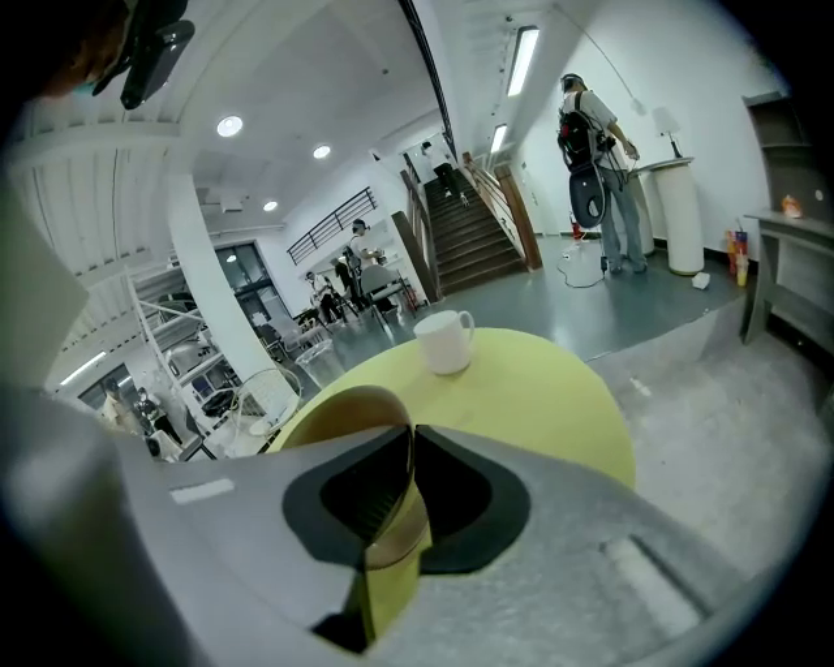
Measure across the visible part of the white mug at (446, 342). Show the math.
Actual size ≈ 9.4 cm
Endpoints: (418, 342), (472, 342)
Apparent size = 472 - 418 = 54 px
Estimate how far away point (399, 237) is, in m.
2.418
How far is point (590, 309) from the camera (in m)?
0.993
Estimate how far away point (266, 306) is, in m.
6.405
